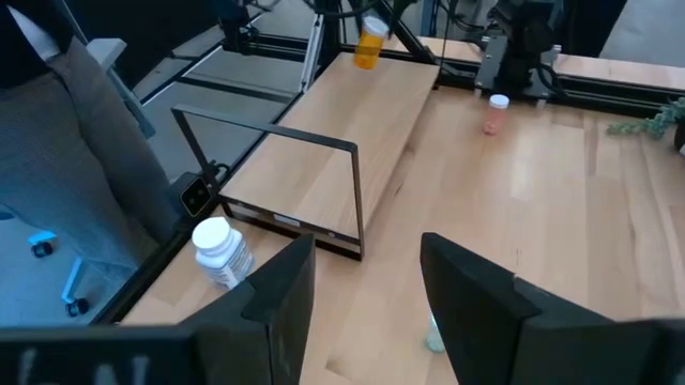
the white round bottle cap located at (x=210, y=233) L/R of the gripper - left
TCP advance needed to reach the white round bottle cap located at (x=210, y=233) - 23 cm
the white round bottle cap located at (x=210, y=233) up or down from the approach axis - down
